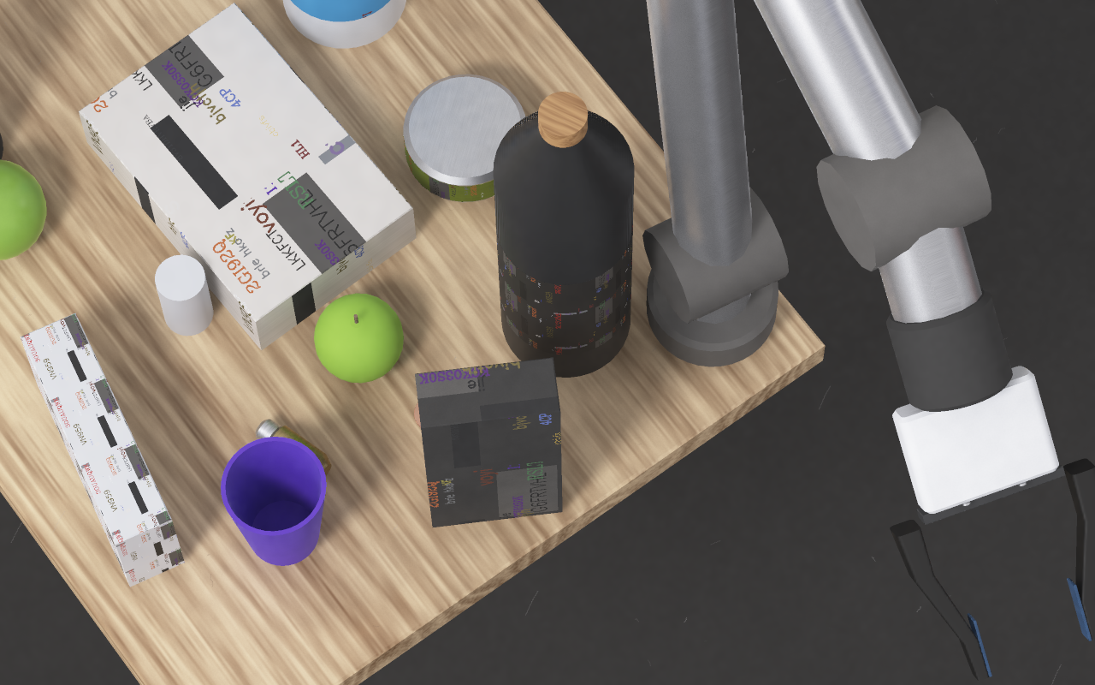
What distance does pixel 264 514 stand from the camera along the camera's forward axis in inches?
98.12

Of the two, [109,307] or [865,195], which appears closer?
[865,195]

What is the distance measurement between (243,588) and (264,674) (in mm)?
61

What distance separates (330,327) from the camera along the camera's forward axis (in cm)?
249.3

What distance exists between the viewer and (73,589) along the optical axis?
2490mm

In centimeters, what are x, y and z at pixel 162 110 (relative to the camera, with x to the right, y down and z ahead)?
(-26.3, -15.8, 255.8)

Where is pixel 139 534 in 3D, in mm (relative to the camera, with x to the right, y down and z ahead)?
(-262, 123, 2404)

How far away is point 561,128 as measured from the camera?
2.259 metres

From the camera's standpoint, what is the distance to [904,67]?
3.524 metres

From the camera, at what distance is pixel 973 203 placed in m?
2.057

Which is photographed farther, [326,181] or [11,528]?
[11,528]

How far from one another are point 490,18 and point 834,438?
0.857 m

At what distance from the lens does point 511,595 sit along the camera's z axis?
3.324m

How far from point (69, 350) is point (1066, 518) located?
3.914 feet

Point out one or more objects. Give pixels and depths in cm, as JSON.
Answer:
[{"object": "can", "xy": [458, 135], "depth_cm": 256.5}, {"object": "box", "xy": [491, 441], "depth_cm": 236.1}]

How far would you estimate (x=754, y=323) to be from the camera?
2.509m

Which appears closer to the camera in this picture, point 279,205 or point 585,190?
point 585,190

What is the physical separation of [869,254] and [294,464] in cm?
53.1
